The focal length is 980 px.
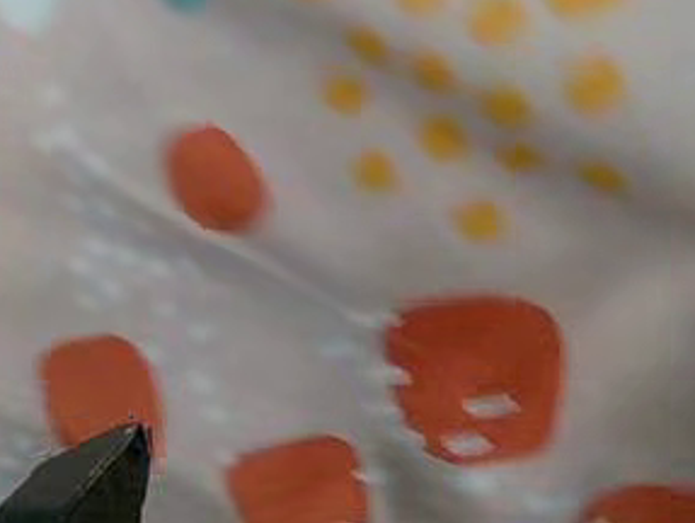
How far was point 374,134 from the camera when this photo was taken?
0.441ft

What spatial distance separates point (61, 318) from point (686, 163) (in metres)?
0.113

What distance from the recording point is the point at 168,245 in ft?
0.531

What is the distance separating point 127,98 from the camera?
0.153m

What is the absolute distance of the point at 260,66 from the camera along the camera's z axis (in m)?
0.139

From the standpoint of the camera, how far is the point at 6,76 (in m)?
0.162

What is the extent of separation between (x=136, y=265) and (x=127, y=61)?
0.035 metres

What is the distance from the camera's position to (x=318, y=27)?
13.0 centimetres

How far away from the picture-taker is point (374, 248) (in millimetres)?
145

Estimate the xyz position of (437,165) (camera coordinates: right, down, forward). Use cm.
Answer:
(1.2, -1.3, 13.2)

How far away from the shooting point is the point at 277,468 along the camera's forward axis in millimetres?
183

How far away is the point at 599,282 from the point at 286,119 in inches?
1.92

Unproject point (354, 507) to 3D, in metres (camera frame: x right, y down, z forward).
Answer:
(0.001, 0.047, 0.185)

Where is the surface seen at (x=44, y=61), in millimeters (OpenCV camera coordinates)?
(-48, -31, 158)

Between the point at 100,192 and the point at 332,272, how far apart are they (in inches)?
1.62

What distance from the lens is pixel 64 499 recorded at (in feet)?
0.284

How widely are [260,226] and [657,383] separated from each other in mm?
62
